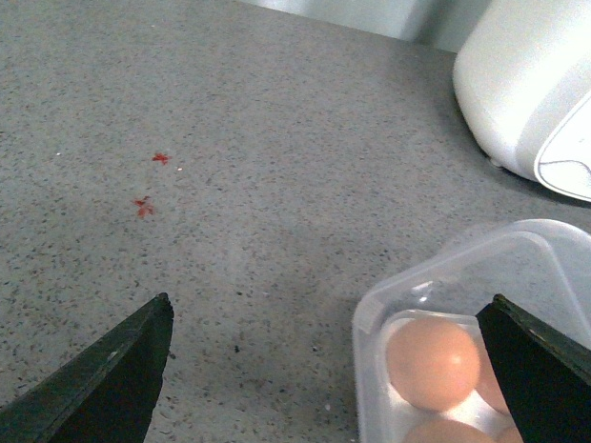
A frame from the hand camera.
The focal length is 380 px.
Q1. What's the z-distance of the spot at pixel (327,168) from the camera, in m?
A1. About 0.310m.

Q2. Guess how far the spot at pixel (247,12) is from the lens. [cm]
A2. About 45.4cm.

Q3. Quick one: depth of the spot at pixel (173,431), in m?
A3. About 0.171m.

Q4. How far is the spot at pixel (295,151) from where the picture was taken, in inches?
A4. About 12.4in.

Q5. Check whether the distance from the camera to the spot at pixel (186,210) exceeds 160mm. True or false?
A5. True.

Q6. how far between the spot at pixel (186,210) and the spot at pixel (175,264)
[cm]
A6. About 4.3cm.

